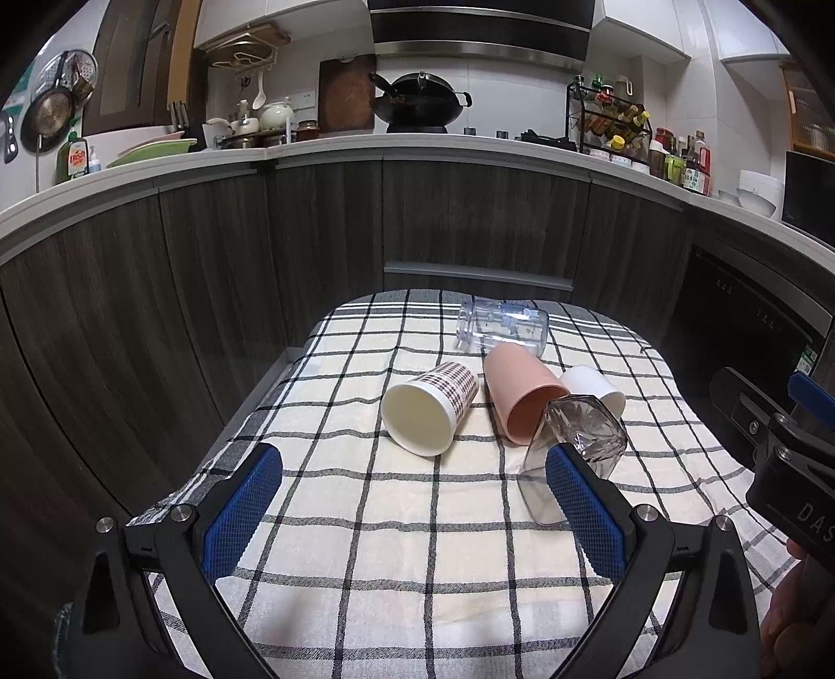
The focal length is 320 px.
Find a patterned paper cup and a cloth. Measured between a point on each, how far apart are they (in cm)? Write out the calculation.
Patterned paper cup: at (424, 411), depth ≈ 26.9 cm
Cloth: at (384, 560), depth ≈ 19.9 cm
Difference in the image plane ≈ 10.6 cm
Depth difference = 26.9 - 19.9 = 7.0 cm
Total distance = sqrt(difference in the image plane^2 + depth difference^2) = sqrt(10.6^2 + 7.0^2) = 12.7 cm
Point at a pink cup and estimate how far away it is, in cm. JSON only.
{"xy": [523, 385], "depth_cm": 27.9}
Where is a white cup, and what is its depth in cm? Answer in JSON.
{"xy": [581, 380], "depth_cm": 29.8}
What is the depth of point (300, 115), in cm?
111.3
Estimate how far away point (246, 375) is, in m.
0.899
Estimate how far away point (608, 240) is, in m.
0.785
